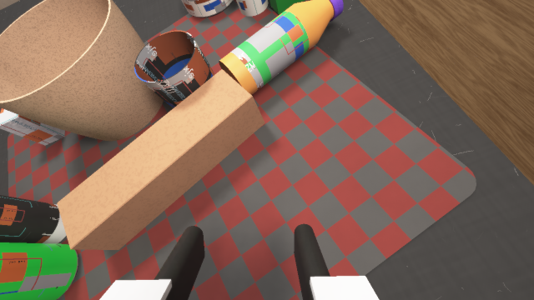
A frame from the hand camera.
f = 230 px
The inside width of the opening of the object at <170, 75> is 63 millimetres.
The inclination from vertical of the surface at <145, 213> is 0°.
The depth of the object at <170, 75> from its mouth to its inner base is 69 millimetres.
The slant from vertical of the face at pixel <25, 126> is 0°.
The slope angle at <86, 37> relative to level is 82°.
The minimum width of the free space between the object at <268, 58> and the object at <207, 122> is 4 millimetres.
